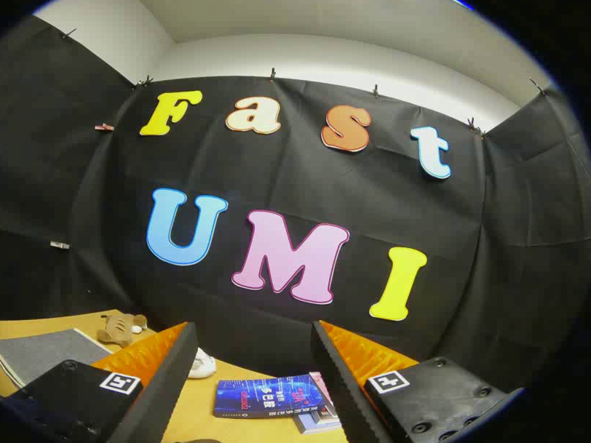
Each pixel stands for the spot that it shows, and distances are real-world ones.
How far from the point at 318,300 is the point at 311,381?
13.02 inches

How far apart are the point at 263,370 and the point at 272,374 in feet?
0.12

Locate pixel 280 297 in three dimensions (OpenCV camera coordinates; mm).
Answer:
(-46, 300, 790)

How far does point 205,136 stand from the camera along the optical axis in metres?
0.93

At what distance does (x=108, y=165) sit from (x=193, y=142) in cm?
53.9

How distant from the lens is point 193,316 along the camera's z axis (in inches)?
30.78

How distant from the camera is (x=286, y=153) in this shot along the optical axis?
894mm

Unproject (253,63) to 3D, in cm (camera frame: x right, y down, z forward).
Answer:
(-18.8, -102.3, 104.9)

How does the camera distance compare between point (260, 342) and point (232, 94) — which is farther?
point (232, 94)

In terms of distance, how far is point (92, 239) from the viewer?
2.830 ft

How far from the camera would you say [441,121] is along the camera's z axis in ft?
2.98

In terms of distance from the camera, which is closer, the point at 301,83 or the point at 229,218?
the point at 229,218

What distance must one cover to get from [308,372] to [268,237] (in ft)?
2.00

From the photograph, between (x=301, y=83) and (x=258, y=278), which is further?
(x=301, y=83)

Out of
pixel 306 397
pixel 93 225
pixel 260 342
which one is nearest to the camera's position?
pixel 306 397

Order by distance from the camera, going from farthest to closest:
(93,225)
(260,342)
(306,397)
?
(93,225)
(260,342)
(306,397)

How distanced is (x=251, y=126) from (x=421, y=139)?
0.74 m

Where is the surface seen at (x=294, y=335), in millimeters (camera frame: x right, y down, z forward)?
(10, 463, 760)

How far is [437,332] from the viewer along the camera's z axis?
0.76m

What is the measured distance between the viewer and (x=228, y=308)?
785mm

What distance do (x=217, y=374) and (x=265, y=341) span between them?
0.770ft

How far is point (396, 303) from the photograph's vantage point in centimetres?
78.5

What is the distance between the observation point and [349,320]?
2.539ft
